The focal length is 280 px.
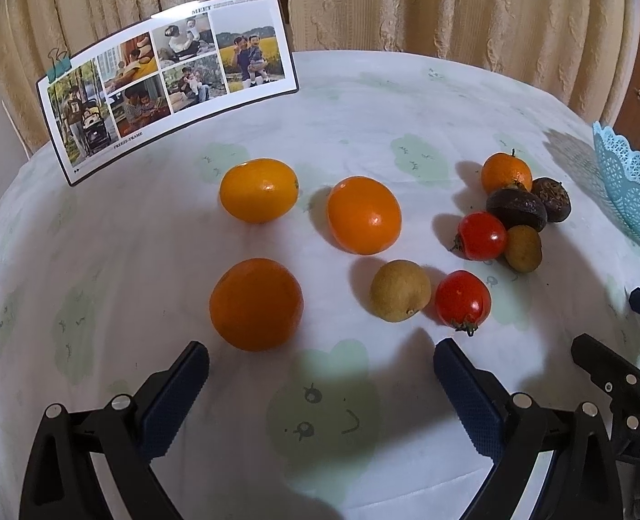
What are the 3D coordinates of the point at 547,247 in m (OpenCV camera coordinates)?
(0.155, -0.009, 0.144)

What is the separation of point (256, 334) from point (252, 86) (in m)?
0.28

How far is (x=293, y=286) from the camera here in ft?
0.35

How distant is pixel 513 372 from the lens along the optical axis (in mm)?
102

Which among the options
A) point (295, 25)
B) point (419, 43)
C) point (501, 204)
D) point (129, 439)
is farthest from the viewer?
point (419, 43)

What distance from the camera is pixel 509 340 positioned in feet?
0.37

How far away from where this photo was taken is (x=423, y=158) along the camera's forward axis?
19.7cm

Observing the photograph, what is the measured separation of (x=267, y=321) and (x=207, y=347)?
0.04 metres

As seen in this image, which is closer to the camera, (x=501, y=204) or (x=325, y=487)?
(x=325, y=487)

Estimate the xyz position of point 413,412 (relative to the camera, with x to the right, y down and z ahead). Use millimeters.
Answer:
(38, 62, 97)

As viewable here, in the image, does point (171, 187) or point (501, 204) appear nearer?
point (501, 204)

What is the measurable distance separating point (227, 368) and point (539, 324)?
16.1 centimetres

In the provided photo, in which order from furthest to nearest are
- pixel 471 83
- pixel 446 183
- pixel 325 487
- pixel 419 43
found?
pixel 419 43, pixel 471 83, pixel 446 183, pixel 325 487

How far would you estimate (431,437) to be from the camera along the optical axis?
9.0 centimetres

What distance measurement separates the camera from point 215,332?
12.2 cm

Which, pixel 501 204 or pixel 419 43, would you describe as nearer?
pixel 501 204

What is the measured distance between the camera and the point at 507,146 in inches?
8.58

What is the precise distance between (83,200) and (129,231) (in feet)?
0.35

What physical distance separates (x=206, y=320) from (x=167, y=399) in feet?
0.18

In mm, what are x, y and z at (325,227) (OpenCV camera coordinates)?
(3, -18, 157)

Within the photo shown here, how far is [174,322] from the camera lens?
0.408ft

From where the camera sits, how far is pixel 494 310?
12.2 cm

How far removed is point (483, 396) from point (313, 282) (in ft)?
0.30
